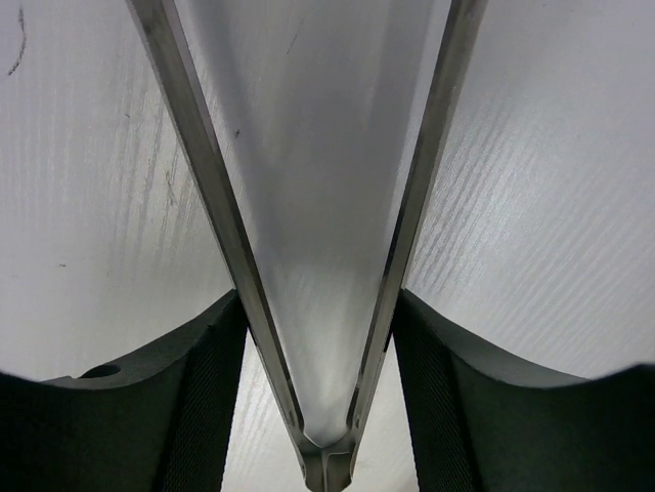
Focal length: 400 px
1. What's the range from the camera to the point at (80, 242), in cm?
14.1 cm
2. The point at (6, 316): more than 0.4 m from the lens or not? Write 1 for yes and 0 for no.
0
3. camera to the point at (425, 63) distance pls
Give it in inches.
4.4 in
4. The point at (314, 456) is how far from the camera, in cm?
19.9 cm
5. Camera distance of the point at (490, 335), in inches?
6.3 in
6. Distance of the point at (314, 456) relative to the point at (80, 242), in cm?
14.5 cm
